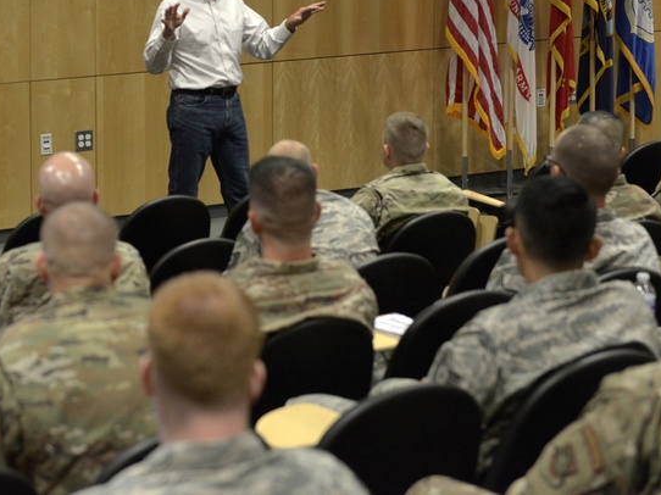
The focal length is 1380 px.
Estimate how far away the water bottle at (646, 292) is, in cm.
426.2
